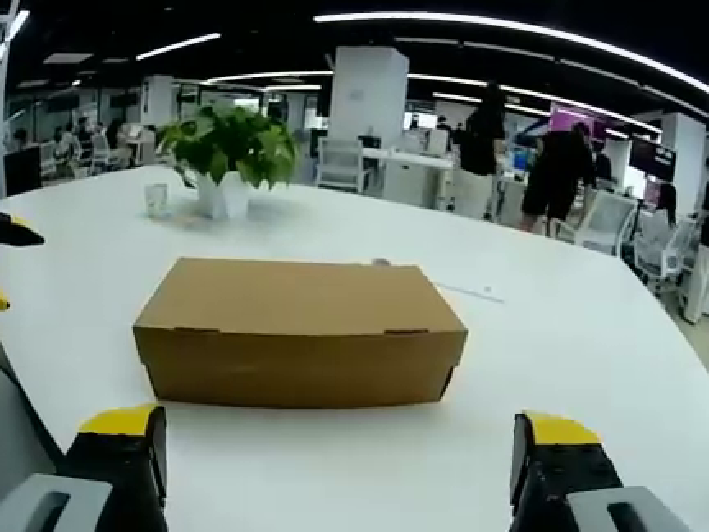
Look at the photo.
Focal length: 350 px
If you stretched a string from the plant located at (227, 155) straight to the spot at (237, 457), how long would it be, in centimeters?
I get 68.8cm.
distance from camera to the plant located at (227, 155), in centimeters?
I'd estimate 75.1cm.
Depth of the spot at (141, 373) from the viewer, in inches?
Roughly 12.3in.
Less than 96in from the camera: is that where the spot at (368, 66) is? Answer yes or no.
No.
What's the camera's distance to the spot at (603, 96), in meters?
Roughly 4.771m.
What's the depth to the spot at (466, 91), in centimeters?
547.6cm.
